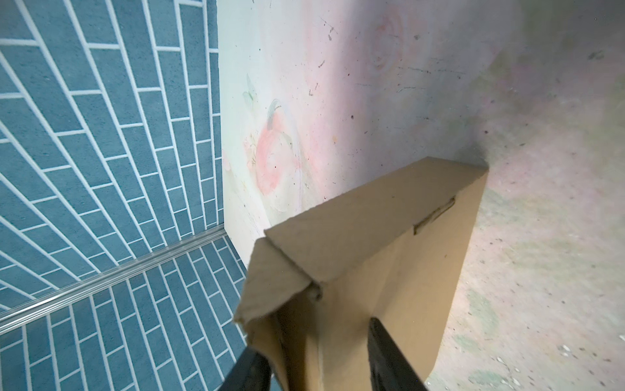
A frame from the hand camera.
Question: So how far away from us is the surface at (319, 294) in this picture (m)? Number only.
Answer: 0.066

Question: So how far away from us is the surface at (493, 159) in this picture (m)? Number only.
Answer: 0.138

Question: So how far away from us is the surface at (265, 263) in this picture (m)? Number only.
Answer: 0.077

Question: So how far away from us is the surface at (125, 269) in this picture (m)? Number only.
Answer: 0.650

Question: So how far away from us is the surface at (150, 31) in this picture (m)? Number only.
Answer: 0.337

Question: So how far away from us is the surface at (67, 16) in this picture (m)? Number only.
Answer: 0.282

